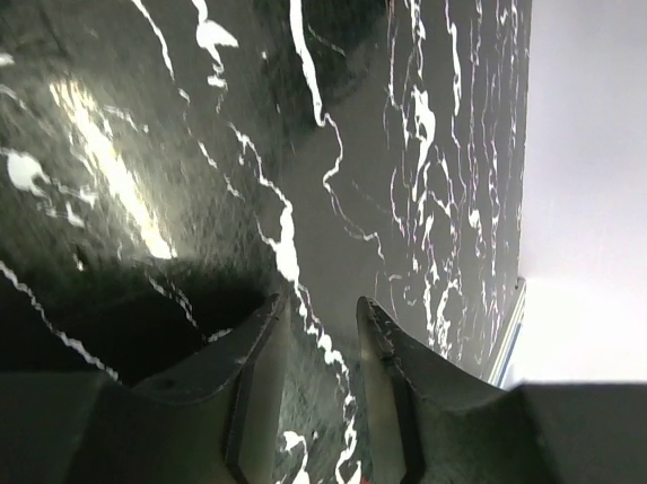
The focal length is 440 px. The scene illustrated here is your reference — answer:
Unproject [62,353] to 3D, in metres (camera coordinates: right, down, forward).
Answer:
(-0.056, 0.024, 0.093)

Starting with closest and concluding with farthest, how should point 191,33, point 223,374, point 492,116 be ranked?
point 223,374 → point 191,33 → point 492,116

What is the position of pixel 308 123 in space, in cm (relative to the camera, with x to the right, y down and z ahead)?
(-0.5, -4.1, 15.2)

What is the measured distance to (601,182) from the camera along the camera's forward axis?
19.45 inches

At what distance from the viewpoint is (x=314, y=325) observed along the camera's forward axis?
17.6 centimetres

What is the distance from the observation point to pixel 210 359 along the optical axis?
88 mm

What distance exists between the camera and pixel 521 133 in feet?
1.468

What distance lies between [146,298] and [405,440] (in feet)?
0.258

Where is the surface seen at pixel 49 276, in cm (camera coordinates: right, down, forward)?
(-5.5, 0.7, 8.9)

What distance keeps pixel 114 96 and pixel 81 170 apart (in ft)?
0.057

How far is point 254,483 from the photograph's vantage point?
0.267 ft

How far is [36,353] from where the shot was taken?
0.292ft

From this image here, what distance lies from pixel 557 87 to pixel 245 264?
0.448 metres

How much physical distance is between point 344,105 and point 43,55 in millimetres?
107

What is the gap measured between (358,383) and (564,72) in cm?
40.2

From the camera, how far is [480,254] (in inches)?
15.25

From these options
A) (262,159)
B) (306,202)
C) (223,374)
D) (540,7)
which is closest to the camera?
(223,374)

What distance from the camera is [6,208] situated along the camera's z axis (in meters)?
0.080

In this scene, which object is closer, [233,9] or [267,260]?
[233,9]

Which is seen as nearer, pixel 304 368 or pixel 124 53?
pixel 124 53

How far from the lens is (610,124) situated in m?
0.453

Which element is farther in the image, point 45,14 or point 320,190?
point 320,190

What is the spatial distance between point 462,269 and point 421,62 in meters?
0.178
